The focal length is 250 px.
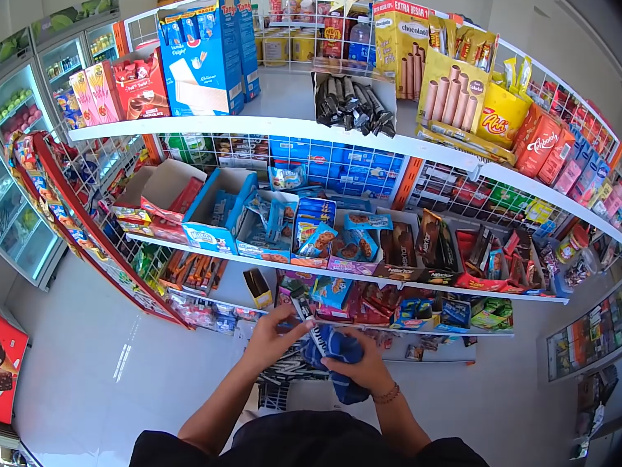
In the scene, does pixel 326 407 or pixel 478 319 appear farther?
pixel 478 319

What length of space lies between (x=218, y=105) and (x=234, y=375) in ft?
1.321

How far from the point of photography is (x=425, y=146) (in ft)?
1.110

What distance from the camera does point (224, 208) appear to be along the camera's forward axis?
72.0 cm

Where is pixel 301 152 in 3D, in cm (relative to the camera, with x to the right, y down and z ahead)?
(-2.5, -24.3, 73.0)

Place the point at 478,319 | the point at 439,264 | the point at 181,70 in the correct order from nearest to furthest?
the point at 181,70 → the point at 439,264 → the point at 478,319

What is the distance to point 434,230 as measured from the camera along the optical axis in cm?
64.8

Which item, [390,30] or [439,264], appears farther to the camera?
[439,264]

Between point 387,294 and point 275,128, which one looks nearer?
point 275,128

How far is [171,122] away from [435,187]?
760 mm

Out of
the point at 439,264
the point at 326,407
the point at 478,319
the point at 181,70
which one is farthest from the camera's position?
the point at 478,319

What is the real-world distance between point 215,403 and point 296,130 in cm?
42.7

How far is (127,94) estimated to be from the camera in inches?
11.91

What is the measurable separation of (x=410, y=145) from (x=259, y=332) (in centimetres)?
35.3

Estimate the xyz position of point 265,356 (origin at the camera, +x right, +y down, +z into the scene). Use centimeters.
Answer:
(-6.2, 17.6, 32.6)

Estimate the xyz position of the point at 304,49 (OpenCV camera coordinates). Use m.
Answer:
(-0.008, -0.507, 0.565)

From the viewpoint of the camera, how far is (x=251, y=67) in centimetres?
36.0

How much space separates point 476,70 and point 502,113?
0.132m

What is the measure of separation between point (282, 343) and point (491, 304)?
942mm

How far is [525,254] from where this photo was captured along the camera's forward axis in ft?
2.431

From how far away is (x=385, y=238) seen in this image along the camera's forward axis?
713 millimetres

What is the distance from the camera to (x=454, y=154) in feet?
1.113

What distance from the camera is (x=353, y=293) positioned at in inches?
36.51
